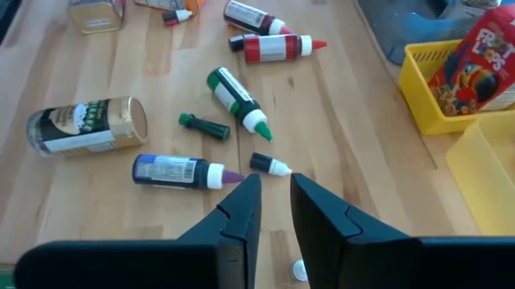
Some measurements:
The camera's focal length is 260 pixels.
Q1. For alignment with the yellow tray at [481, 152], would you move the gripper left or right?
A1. Right.

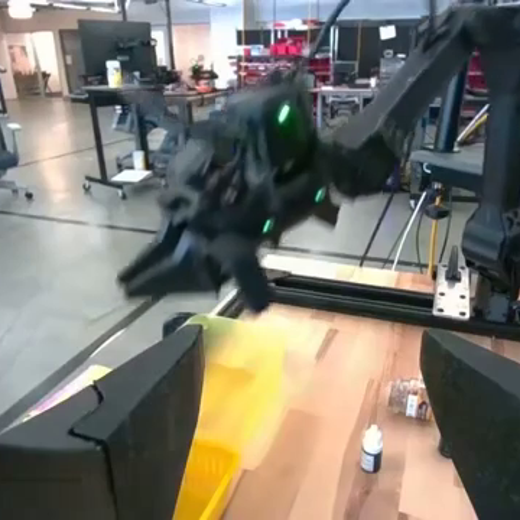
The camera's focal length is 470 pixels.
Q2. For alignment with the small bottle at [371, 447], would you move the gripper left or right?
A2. Right.

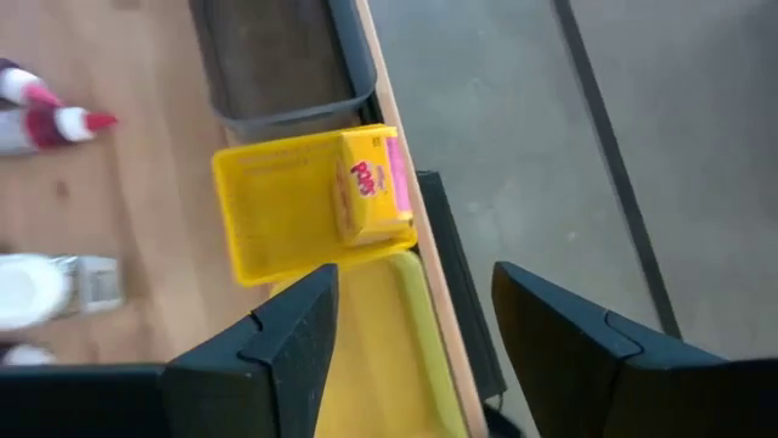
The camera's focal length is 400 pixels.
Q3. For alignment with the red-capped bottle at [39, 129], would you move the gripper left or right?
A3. Left.

